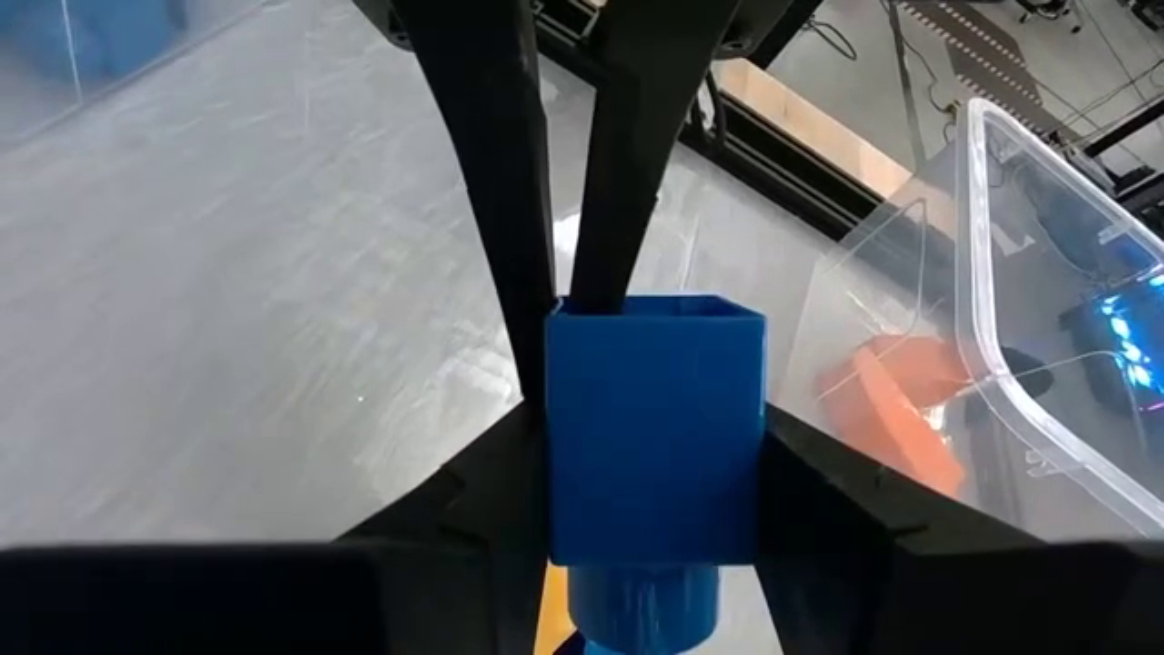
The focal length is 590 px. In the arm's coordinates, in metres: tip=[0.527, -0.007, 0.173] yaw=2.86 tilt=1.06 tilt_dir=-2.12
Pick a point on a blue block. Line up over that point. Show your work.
Blue block: pixel (657, 366)
Spot straight below the gripper: (637, 426)
Offset right in the picture: about -0.011 m, ignoring height (the point only appears right of the landing spot because of the viewpoint)
Offset up in the picture: about -0.004 m
Picture right, in the arm's axes = (cos(yaw), sin(yaw)) = (cos(2.86), sin(2.86)) = (-0.961, 0.278)
Picture up, in the arm's axes = (-sin(yaw), cos(yaw)) = (-0.278, -0.961)
Move = offset right * picture right + offset up * picture up = -0.011 * (-0.961, 0.278) + (-0.004) * (-0.278, -0.961) = (0.012, 0.001) m
Target = tip + move = (0.527, -0.007) + (0.012, 0.001) = (0.539, -0.006) m
Length of the move = sqrt(0.012^2 + 0.001^2) = 0.012 m
Lined up already (within 0.02 m)? 0.012 < 0.02, so yes
